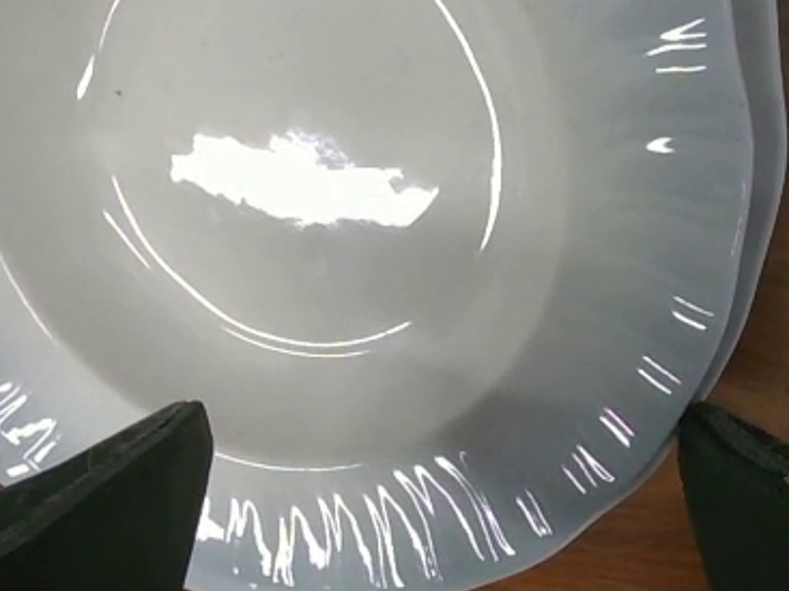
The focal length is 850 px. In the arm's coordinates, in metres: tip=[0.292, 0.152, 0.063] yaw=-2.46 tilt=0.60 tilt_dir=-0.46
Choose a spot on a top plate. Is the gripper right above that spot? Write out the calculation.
Top plate: pixel (317, 112)
Going straight down, the gripper lands at: (467, 378)
Gap right in the picture: about -0.035 m
Gap up in the picture: about 0.049 m
Picture right, in the arm's axes = (cos(yaw), sin(yaw)) = (cos(-2.46), sin(-2.46)) = (-0.777, -0.630)
Picture up, in the arm's axes = (-sin(yaw), cos(yaw)) = (0.630, -0.777)
Move = gap right * picture right + gap up * picture up = -0.035 * (-0.777, -0.630) + 0.049 * (0.630, -0.777) = (0.058, -0.016) m
Goal = tip + move = (0.292, 0.152) + (0.058, -0.016) = (0.350, 0.136) m
Distance to move = sqrt(0.058^2 + (-0.016)^2) = 0.060 m
Lined up (within 0.02 m)? 0.060 >= 0.02, so no
